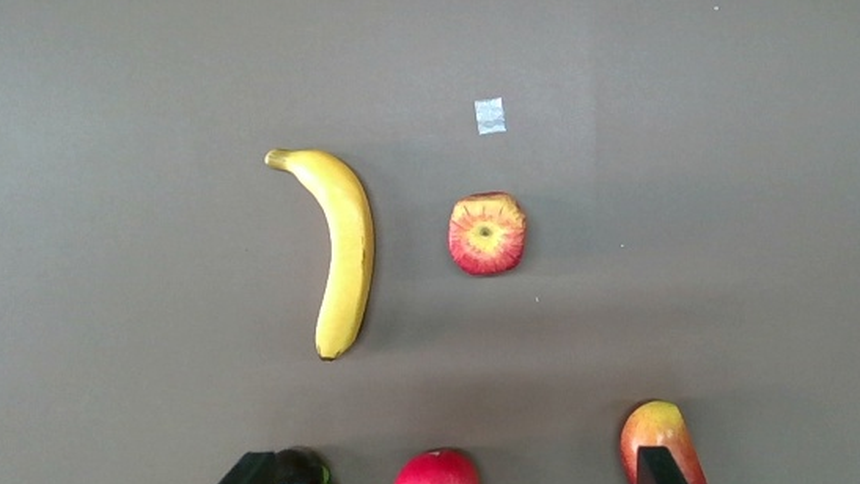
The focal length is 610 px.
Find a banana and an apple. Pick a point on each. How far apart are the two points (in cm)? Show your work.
Banana: pixel (332, 183), depth ≈ 51.9 cm
Apple: pixel (486, 219), depth ≈ 48.5 cm
Gap across the image ≈ 13.6 cm
Depth gap = 51.9 - 48.5 = 3.4 cm
Straight-line distance = √(gap across the image² + depth gap²) = √(13.6² + 3.4²) = 14.0 cm
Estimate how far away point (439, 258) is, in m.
0.549
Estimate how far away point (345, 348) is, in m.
0.534
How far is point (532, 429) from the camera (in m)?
0.556
